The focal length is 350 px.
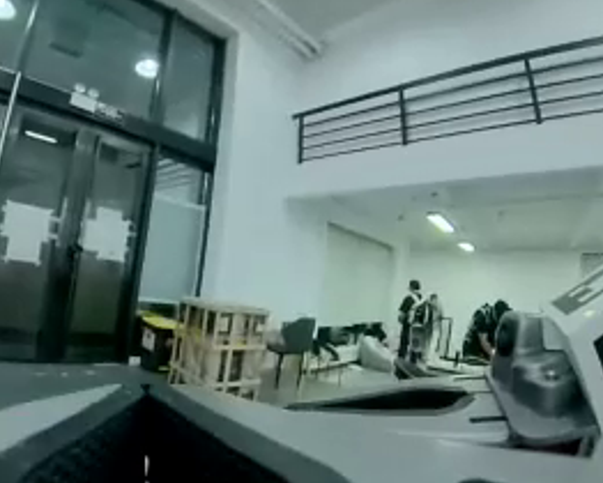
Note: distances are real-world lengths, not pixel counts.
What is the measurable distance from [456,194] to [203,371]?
3.547 meters

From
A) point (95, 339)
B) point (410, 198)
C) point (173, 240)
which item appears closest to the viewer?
point (95, 339)

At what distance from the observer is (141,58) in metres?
3.481

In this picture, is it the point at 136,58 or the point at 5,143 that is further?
the point at 136,58

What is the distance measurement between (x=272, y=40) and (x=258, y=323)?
4.234 meters

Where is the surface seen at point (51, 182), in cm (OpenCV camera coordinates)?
(-223.2, -54.3, 258.5)

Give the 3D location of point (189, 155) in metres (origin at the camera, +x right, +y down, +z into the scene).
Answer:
(-1.279, -1.047, 3.975)

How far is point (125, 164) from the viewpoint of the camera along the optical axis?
326.2 centimetres

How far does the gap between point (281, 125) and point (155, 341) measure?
343.0 cm

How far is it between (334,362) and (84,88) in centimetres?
537.3

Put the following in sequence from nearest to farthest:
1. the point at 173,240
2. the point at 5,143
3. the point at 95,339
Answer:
the point at 5,143, the point at 95,339, the point at 173,240

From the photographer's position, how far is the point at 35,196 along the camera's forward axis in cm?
245.1

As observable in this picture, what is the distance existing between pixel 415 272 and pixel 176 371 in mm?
5945

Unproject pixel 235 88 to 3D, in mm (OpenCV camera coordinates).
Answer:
(-729, -1964, 4245)

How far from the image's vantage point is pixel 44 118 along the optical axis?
98.39 inches

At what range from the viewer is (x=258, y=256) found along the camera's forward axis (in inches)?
179.68

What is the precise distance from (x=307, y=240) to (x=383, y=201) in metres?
1.221

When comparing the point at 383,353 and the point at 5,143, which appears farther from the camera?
the point at 383,353

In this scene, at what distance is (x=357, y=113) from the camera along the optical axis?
472.8cm

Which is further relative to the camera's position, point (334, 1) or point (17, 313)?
point (334, 1)

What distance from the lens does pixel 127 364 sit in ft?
10.557

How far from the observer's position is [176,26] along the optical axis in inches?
153.00

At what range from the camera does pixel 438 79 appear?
4.222m
